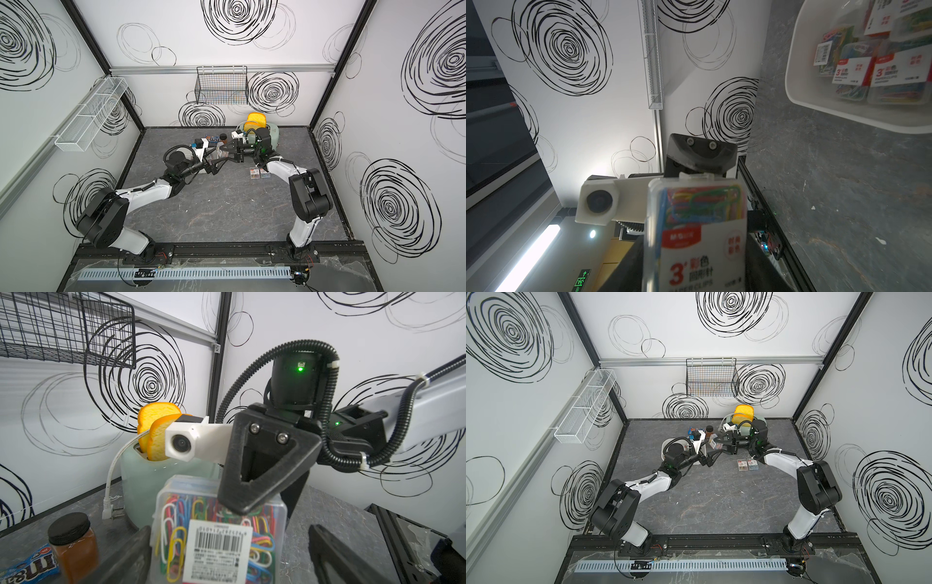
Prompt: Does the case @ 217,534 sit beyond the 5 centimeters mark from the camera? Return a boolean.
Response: True

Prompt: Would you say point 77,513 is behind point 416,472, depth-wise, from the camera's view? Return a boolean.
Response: False

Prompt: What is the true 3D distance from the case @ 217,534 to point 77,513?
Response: ~29.5 centimeters

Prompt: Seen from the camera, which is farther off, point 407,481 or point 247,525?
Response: Point 407,481

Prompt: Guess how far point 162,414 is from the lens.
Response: ~35.4 centimeters

